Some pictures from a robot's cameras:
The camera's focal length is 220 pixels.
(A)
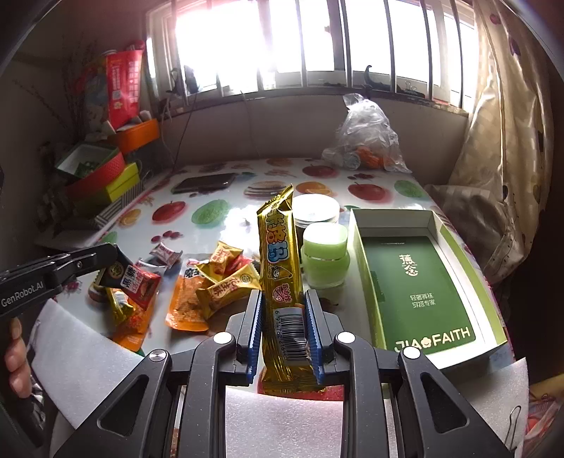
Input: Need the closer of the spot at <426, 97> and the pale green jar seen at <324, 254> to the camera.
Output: pale green jar seen at <324, 254>
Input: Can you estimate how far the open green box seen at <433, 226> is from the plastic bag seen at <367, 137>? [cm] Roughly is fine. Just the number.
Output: 29
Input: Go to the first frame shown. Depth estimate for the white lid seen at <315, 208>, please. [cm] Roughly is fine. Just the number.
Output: 28
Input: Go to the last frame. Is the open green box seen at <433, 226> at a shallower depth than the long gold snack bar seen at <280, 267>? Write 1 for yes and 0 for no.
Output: 0
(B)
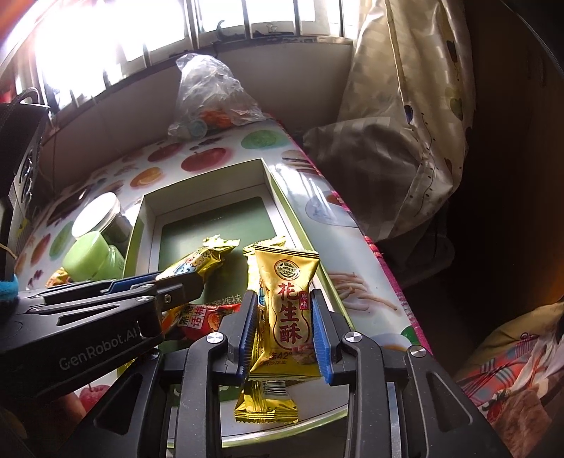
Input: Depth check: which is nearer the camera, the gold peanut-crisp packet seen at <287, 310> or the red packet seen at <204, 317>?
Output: gold peanut-crisp packet
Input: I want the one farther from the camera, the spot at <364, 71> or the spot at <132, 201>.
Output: spot at <364, 71>
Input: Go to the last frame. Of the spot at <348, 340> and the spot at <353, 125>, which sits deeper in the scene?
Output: spot at <353, 125>
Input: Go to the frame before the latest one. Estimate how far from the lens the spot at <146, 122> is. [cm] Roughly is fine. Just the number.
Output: 55
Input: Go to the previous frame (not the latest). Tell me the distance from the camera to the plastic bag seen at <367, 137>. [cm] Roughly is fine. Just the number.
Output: 46
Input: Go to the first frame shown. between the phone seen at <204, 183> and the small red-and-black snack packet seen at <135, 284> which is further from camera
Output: phone
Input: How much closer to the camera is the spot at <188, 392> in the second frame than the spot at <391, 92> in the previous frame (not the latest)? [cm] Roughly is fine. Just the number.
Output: 44
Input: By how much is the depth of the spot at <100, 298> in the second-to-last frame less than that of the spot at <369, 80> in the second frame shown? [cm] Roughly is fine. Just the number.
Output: 19
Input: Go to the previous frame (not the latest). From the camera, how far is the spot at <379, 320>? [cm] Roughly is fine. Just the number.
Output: 17
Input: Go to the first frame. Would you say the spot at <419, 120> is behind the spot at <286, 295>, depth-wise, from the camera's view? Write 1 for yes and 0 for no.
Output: 1
